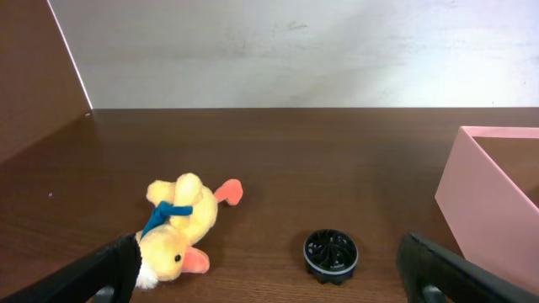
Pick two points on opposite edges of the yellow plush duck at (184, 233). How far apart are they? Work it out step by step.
Actual size ~ 9.9 cm
Edge pixels: (173, 279), (198, 177)
Apparent size = sqrt((198 - 173)**2 + (279 - 177)**2) = 105 px
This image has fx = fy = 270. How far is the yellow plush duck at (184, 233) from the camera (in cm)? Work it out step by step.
Distance = focal length * actual size / apparent size = 270 * 9.9 / 105 = 25.5 cm
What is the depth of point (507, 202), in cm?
21.2
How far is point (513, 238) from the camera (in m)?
0.205
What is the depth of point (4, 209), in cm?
38.0
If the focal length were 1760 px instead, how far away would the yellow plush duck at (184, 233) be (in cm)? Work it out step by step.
Distance = focal length * actual size / apparent size = 1760 * 9.9 / 105 = 165.9 cm
